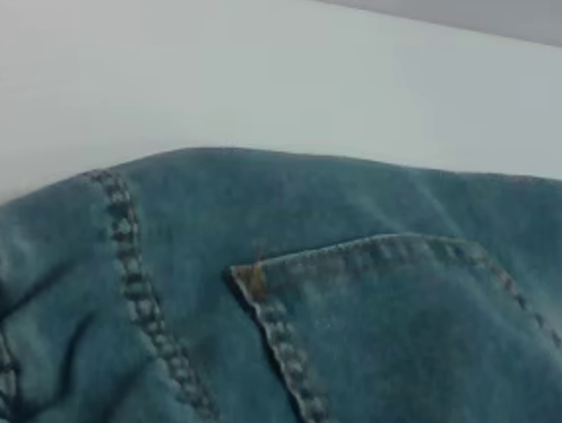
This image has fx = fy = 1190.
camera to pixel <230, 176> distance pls around 35.0 cm
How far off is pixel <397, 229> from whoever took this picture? around 38.2 cm
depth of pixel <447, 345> around 35.7 cm
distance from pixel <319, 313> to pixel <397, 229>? around 5.5 cm
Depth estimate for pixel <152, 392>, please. around 28.5 cm
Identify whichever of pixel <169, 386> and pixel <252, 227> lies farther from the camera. pixel <252, 227>
